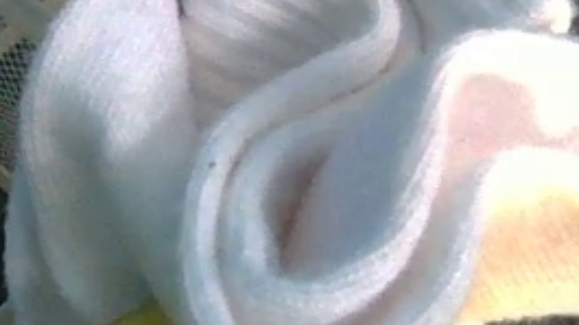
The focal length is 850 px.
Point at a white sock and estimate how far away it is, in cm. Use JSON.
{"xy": [317, 123], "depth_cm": 7.1}
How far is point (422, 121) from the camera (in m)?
0.062
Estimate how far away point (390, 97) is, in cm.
6.8
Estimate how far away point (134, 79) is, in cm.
7.8
